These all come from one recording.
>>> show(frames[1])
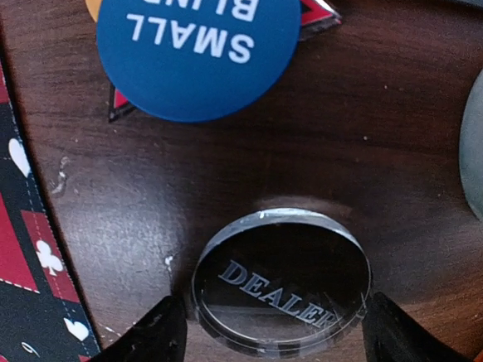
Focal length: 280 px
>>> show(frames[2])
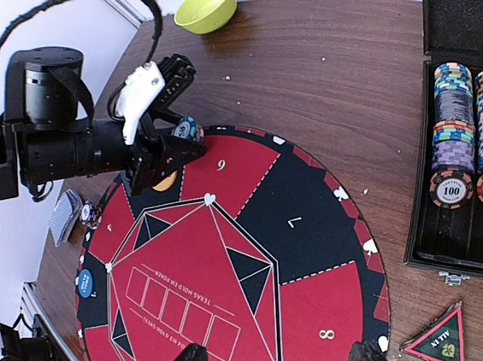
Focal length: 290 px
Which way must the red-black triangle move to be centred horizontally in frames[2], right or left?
left
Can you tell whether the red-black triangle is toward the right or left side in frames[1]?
right
